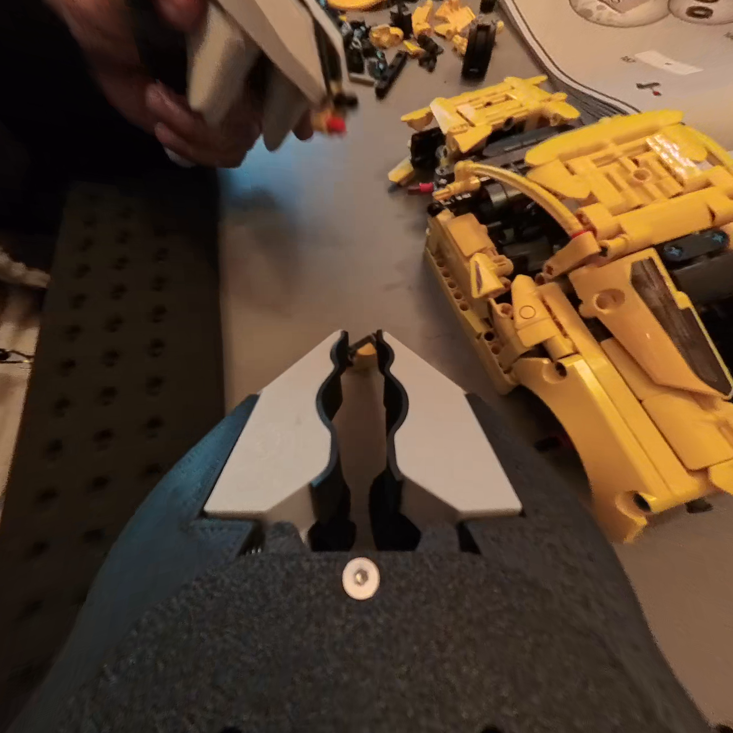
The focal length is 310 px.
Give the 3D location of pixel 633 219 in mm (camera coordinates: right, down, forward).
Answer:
(96, -53, 111)

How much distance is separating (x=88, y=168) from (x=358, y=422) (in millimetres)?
272

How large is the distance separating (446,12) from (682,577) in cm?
44.5

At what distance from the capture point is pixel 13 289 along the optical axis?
20.5 cm

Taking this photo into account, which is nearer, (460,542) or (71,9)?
(460,542)

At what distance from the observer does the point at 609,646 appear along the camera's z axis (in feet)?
0.150

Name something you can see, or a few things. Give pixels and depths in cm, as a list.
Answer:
- yellow car model (587, 301): 11.5 cm

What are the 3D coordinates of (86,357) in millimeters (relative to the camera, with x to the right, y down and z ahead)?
(-147, -5, 162)

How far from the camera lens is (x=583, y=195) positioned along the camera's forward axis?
116mm

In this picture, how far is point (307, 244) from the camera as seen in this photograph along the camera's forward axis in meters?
0.206

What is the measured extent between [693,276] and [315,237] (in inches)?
7.35

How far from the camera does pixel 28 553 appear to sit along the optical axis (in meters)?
0.129

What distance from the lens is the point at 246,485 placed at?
0.068 metres

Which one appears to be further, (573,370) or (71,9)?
(71,9)

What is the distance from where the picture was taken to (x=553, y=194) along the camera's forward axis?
0.122 m

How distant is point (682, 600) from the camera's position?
122mm

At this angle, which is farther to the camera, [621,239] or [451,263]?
[451,263]

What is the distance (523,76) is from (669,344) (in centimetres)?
27.4
